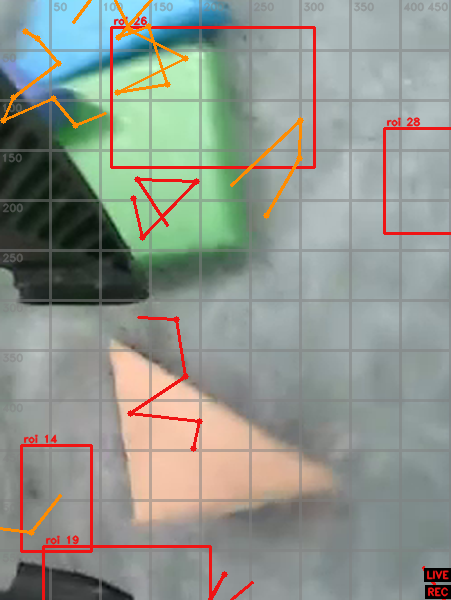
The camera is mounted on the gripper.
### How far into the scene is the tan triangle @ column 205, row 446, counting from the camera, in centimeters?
14.5

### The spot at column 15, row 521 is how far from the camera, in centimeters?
16.4

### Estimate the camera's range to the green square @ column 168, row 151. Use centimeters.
15.3

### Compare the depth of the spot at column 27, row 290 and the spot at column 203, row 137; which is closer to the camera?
spot at column 27, row 290

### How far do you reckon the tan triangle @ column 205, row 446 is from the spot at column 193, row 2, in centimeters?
8.1

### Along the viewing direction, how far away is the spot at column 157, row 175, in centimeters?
15.4

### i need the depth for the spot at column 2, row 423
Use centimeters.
16.7

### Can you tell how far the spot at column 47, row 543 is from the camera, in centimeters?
16.1

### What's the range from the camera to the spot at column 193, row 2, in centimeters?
15.3

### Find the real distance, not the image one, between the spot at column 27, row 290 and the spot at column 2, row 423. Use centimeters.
5.7

